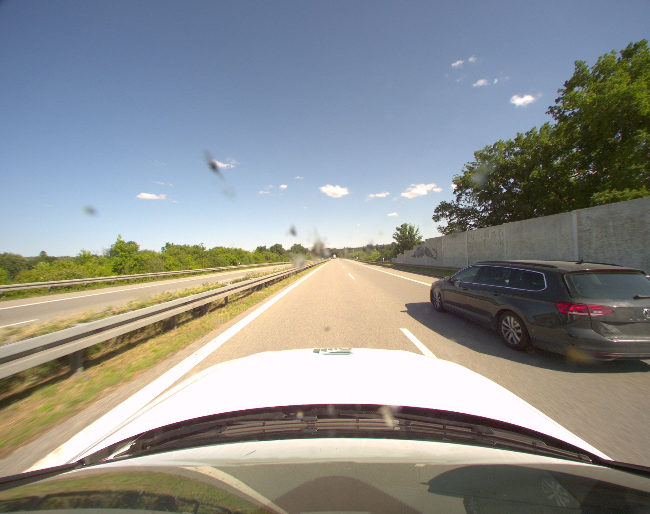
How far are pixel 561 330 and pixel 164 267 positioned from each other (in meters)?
34.7

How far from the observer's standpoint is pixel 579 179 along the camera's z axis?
26.1 metres

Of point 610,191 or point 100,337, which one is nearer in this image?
point 100,337

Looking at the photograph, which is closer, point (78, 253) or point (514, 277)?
point (514, 277)

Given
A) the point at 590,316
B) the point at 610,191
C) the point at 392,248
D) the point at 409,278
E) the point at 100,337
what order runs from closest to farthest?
1. the point at 590,316
2. the point at 100,337
3. the point at 409,278
4. the point at 610,191
5. the point at 392,248

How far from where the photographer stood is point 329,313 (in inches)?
260

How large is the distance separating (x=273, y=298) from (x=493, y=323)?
7.07 meters

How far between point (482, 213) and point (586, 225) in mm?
37220

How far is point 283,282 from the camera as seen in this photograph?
14.7 meters

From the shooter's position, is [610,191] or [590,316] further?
[610,191]

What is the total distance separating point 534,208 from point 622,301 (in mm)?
45743

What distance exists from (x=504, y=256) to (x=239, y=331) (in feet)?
50.5

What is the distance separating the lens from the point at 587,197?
2519 centimetres

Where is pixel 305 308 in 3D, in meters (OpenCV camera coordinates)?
(-0.74, 1.58, 7.35)

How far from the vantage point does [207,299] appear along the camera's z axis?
237 inches

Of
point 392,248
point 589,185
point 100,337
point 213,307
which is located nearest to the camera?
point 100,337

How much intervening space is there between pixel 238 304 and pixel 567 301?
25.8 feet

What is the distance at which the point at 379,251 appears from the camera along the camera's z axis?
6586 centimetres

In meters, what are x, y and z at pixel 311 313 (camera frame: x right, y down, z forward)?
(-0.49, 1.57, 6.70)

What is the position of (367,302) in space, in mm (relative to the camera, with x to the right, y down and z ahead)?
(1257, 1531, 8070)

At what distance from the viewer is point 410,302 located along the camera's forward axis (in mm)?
7964

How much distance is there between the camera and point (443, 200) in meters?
46.4

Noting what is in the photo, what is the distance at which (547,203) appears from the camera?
32.1 metres
